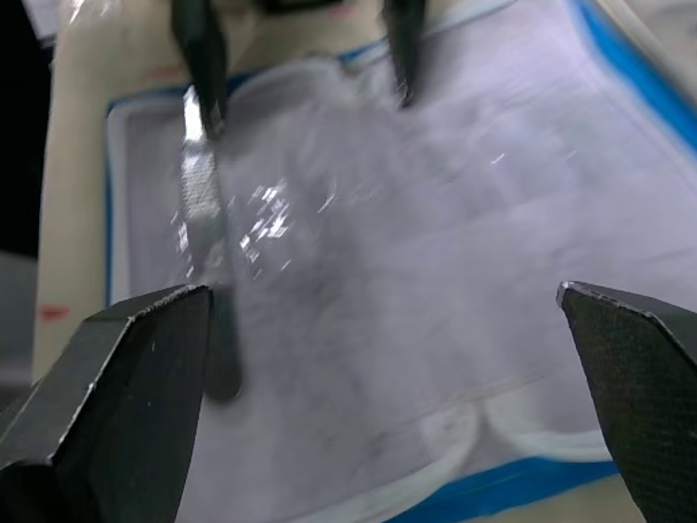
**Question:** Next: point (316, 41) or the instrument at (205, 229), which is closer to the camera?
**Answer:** the instrument at (205, 229)

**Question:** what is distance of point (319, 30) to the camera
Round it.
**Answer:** 0.21 m

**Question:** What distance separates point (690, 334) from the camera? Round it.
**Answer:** 0.07 m

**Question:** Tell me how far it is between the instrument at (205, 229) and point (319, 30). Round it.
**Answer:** 0.11 m

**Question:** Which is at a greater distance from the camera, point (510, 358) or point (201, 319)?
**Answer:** point (510, 358)

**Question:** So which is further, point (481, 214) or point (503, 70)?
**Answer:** point (503, 70)

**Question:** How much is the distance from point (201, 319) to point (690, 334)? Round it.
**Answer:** 0.08 m

